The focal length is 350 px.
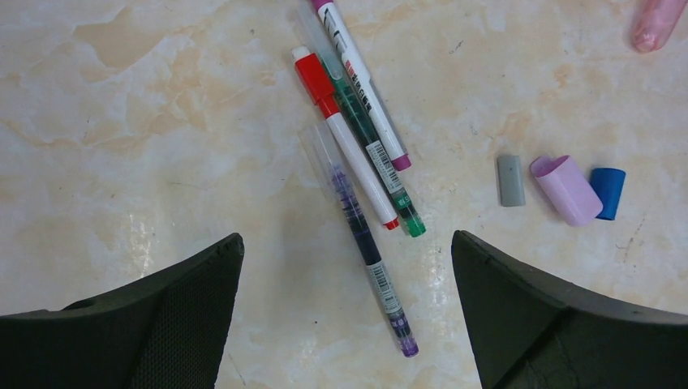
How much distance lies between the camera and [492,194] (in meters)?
0.215

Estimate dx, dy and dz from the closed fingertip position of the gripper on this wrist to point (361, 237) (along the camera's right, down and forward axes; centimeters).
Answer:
(0.6, 0.5, 4.5)

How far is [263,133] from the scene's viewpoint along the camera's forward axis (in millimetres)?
194

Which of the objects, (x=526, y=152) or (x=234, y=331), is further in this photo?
(x=526, y=152)

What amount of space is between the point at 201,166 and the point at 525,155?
192 millimetres

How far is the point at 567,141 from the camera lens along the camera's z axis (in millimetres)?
223

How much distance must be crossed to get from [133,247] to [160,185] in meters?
0.036

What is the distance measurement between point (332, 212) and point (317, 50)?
91 millimetres

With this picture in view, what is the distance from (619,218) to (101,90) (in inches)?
12.55

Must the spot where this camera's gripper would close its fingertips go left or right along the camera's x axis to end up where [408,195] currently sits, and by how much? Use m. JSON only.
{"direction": "right", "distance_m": 0.035}

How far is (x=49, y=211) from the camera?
177mm

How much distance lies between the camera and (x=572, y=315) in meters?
0.069

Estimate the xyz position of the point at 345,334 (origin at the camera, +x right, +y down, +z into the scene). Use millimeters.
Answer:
(-3, 80, 200)

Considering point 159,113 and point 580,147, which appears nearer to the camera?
point 159,113

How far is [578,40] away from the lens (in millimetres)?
225

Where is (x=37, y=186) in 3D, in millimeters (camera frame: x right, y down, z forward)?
(-159, -4, 177)

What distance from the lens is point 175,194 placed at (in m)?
0.187

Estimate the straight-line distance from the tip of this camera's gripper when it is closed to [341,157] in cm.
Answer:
6.6

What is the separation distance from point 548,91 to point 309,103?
0.496ft

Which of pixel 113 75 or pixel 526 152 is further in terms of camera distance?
pixel 526 152

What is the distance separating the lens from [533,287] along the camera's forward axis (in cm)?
8.7

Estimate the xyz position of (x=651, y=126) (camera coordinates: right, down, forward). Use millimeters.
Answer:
(202, -45, 233)

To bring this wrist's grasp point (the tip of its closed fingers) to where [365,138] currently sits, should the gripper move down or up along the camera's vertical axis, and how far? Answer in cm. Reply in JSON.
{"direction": "up", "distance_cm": 5.1}

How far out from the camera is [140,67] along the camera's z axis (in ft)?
0.606

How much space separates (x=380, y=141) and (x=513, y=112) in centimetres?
9.0
